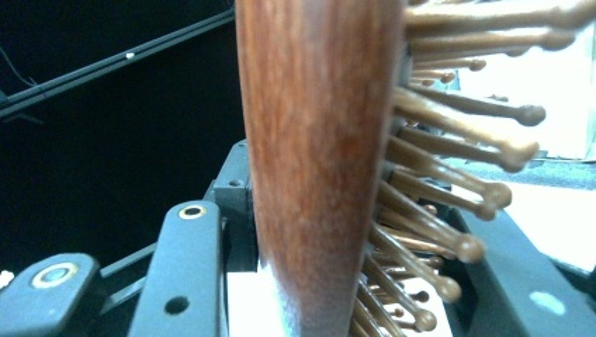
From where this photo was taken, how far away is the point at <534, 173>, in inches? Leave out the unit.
50.2
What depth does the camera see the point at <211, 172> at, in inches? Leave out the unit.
53.7
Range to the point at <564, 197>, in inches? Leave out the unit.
14.3
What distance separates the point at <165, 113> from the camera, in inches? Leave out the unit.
46.3
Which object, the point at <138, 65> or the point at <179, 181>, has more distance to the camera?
point at <179, 181>
